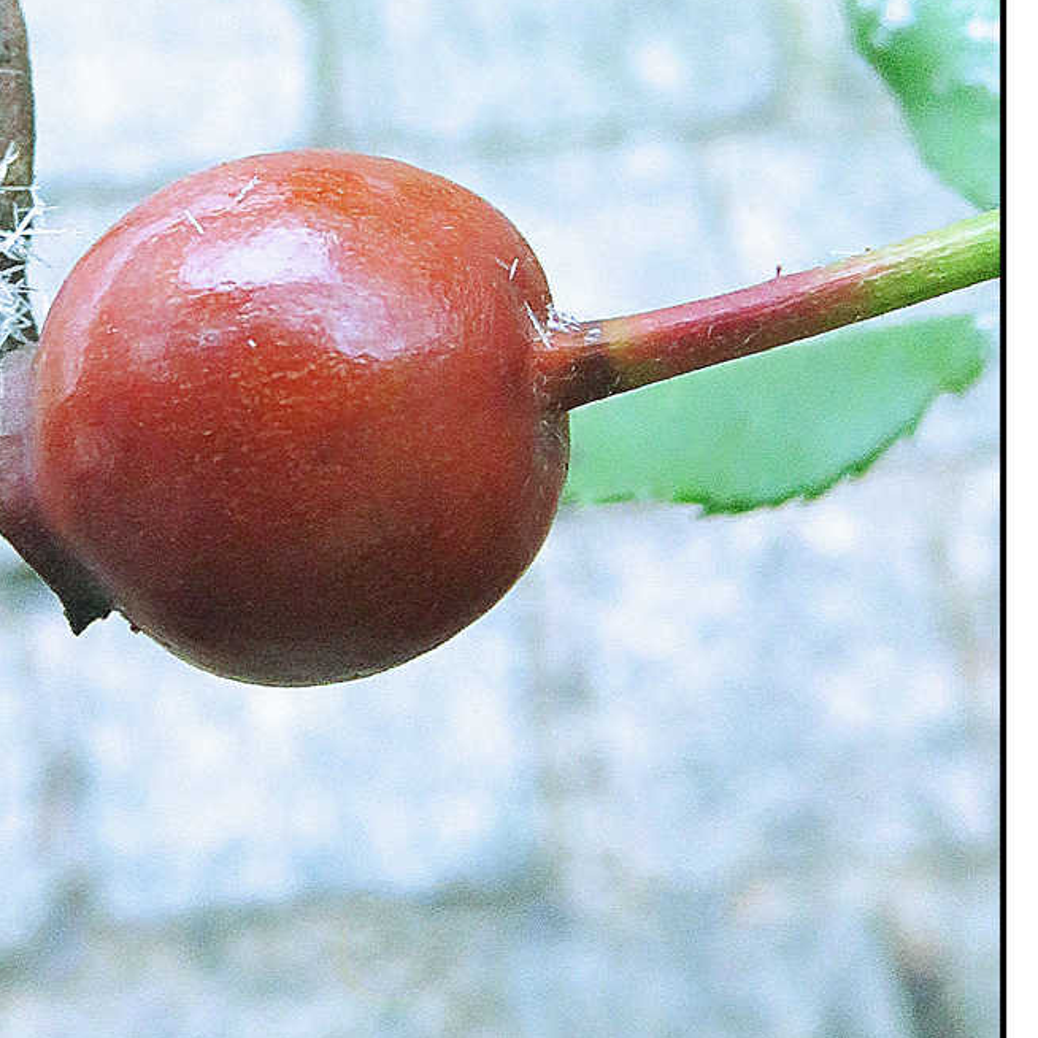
**Question:** What distance is the shiny red fruit from the camera at?
**Answer:** 7.1 cm from the camera.

**Question:** The shiny red fruit: how wide?
**Answer:** 1.7 cm or so.

